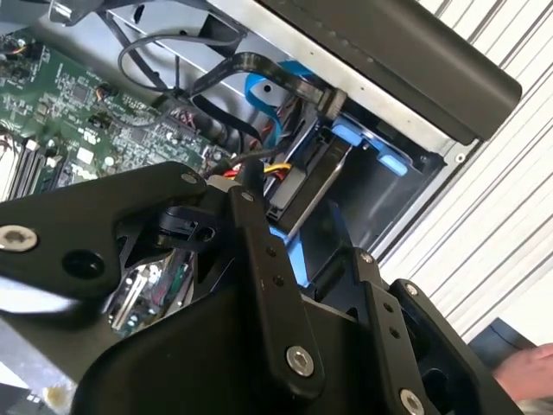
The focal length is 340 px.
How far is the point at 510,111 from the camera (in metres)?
0.160

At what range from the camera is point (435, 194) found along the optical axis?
7.05 inches

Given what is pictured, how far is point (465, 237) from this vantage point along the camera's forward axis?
38.8 cm

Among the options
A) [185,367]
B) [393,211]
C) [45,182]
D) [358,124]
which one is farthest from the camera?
[45,182]

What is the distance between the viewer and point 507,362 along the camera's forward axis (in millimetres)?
674

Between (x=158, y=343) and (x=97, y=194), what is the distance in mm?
40

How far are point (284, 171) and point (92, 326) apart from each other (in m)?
0.142

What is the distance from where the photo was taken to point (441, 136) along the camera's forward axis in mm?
166

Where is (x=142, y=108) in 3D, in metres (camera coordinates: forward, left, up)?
(0.307, 0.121, 0.089)

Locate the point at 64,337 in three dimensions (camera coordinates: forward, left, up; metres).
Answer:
(0.061, 0.038, -0.024)

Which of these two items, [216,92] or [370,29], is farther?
[216,92]

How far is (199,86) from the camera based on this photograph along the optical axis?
15.5 centimetres

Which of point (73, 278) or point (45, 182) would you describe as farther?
point (45, 182)

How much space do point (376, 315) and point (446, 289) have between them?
0.384m

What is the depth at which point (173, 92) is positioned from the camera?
29.5cm

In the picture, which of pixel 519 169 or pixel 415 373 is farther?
pixel 519 169

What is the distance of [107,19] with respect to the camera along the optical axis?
272 millimetres

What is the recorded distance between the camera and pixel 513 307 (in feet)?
1.834

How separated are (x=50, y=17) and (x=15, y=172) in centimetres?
23.0

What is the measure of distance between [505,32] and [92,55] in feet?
1.209

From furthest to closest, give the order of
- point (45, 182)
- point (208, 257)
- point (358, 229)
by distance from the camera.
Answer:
1. point (45, 182)
2. point (358, 229)
3. point (208, 257)

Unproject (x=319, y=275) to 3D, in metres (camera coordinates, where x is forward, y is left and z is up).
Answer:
(0.127, -0.016, -0.025)

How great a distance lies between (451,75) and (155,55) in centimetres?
24.8
